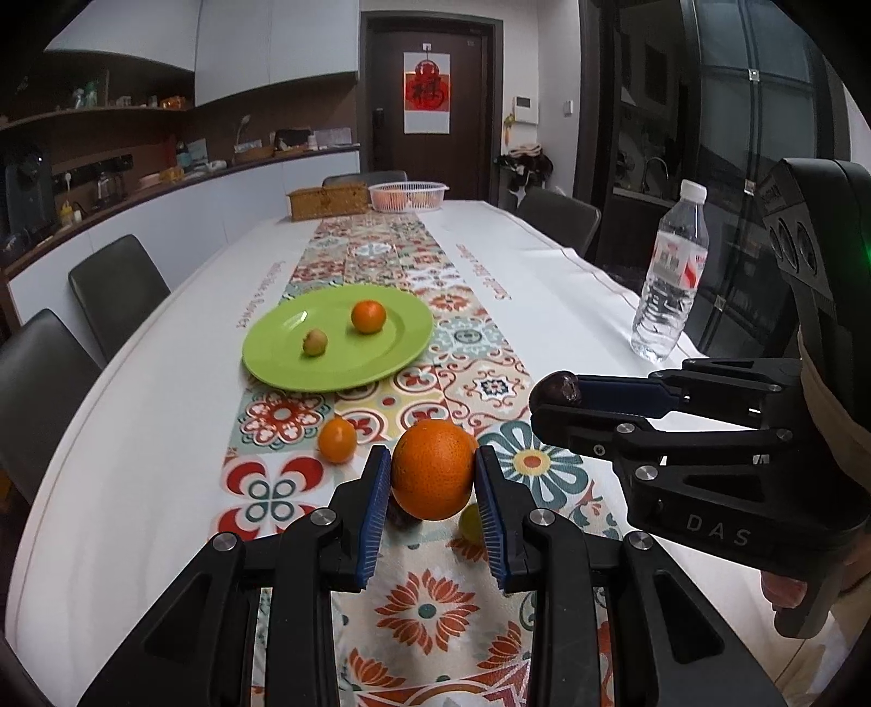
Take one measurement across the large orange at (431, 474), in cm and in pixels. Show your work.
Real size ≈ 3.9 cm
Edges: (425, 520), (440, 418)
Apparent size = √((440 − 425)² + (520 − 418)²) = 103 px
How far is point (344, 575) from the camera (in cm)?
6.2
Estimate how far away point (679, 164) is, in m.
1.983
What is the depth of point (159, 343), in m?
0.383
